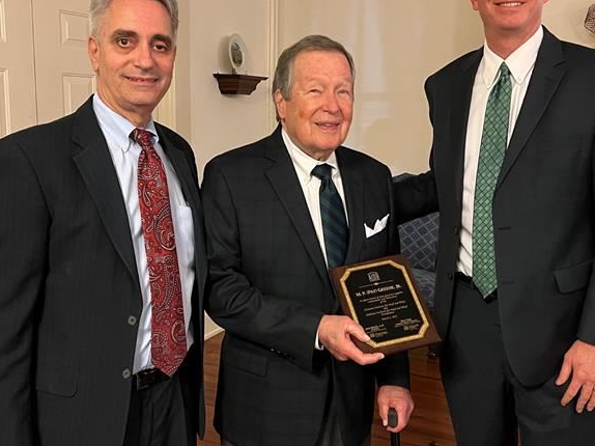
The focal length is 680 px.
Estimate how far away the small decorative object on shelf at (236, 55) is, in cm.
483.2
